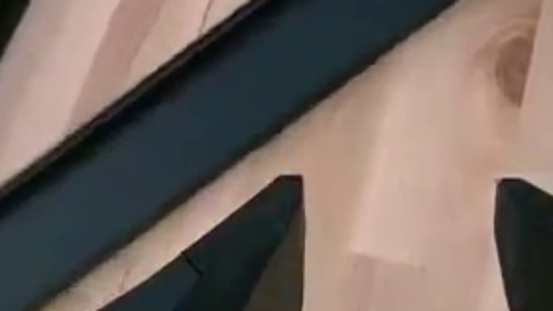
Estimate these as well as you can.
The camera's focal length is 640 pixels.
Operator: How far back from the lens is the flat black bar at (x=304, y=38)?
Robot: 243 mm
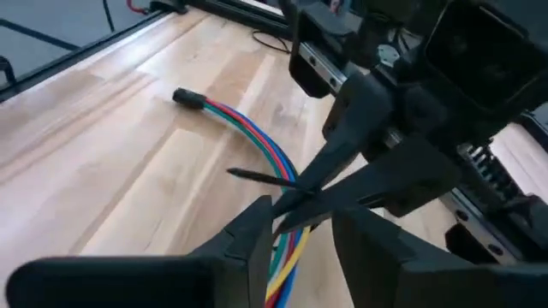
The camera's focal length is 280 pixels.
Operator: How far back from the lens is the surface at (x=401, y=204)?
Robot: 141 mm
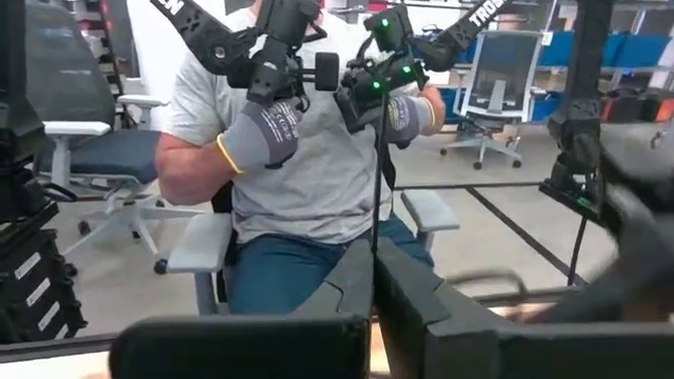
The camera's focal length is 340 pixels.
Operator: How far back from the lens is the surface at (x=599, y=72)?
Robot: 579 mm
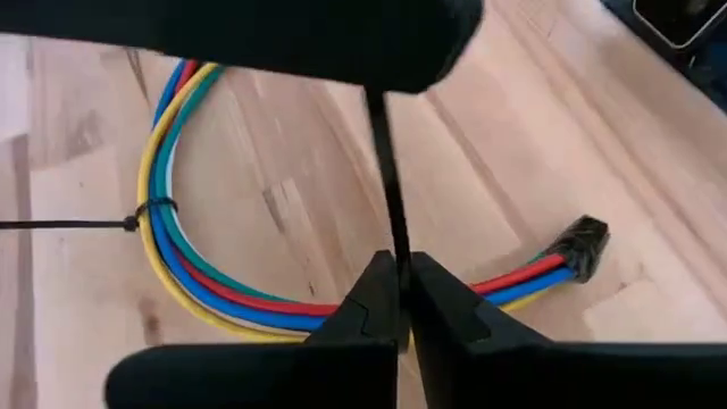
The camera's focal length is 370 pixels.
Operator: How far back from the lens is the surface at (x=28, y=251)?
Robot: 176 mm
